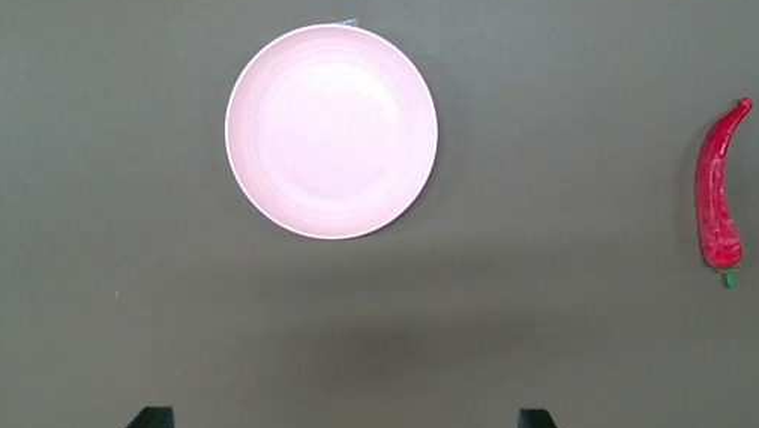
quick one: in the image, would the pink plate near (330,113) go down or up to get to the red chili pepper? Format: JSON
Answer: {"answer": "down"}
Is a gripper opening of 40 cm wide enough to fit around the pink plate near (330,113)? Format: JSON
Answer: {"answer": true}
Going by the image alone, is the red chili pepper on the right or the left of the pink plate near (330,113)? Format: JSON
Answer: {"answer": "right"}
